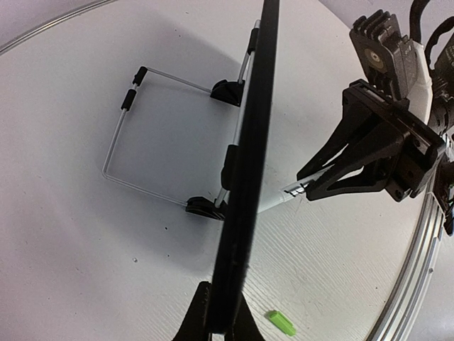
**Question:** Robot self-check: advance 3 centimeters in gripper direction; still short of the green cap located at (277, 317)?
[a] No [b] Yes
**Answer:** b

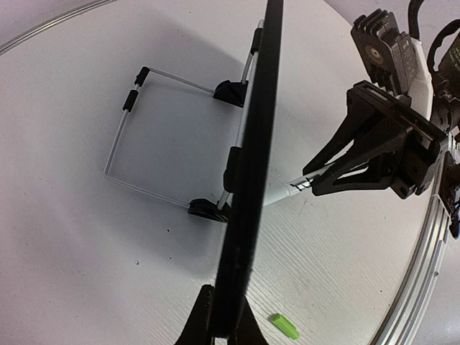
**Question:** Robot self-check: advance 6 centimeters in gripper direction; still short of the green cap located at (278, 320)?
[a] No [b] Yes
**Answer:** b

